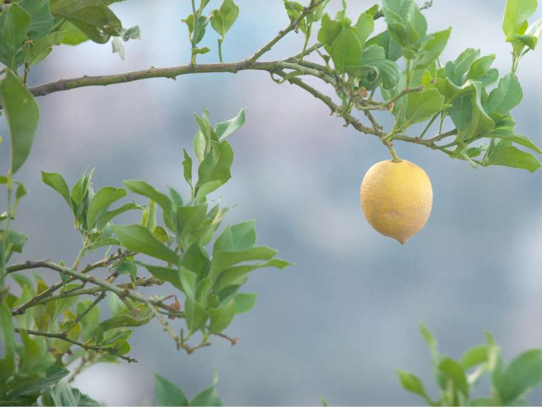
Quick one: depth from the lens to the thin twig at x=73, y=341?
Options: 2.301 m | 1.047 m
1.047 m
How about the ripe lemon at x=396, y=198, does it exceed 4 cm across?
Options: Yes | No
Yes
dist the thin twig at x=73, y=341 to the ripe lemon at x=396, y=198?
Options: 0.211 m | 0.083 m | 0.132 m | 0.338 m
0.338 m
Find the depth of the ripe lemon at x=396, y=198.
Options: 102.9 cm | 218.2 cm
102.9 cm
